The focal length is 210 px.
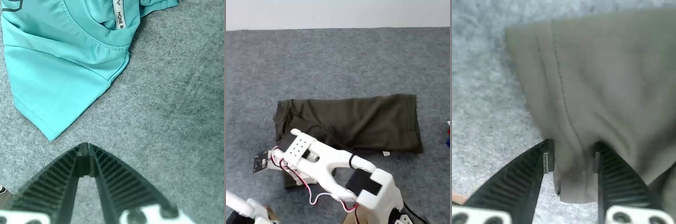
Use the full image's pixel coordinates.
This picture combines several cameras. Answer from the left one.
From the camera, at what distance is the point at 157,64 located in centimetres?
24.1

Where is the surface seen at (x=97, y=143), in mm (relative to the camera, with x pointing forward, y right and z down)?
(253, -17, 39)

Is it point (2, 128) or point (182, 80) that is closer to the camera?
point (182, 80)

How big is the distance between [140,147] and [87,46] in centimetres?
13.0

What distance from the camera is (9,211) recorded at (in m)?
0.076

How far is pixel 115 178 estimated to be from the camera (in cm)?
9.8

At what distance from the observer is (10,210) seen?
0.076m

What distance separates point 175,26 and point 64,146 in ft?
0.623

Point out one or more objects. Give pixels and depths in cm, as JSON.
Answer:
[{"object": "teal shirt", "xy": [68, 60], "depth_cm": 24.6}]

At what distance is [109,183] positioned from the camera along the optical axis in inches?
3.75

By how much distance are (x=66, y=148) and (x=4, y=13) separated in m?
0.176

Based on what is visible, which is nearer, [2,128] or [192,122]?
[192,122]

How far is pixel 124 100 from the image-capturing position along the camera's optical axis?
247 mm

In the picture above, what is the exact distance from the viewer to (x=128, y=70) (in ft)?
0.806

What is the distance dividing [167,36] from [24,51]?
165 mm

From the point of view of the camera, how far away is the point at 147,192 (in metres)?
0.089

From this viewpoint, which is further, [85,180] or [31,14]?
[85,180]

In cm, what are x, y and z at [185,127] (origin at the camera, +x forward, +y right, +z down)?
(23.7, 8.1, 1.7)
